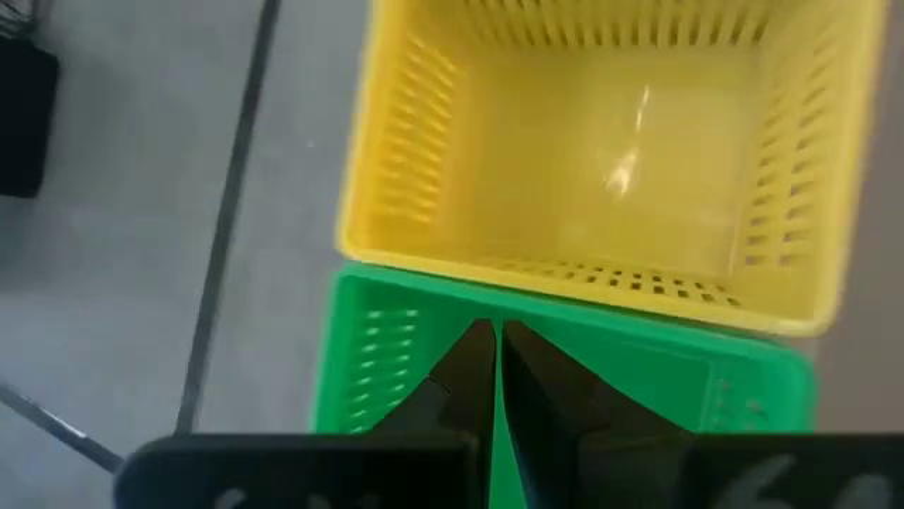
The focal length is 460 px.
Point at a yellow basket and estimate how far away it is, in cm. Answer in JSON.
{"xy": [610, 143], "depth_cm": 24.5}
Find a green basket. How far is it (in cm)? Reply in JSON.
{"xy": [723, 382], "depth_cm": 20.2}
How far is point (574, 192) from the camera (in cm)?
25.2
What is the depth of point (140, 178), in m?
0.416
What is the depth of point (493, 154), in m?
0.267
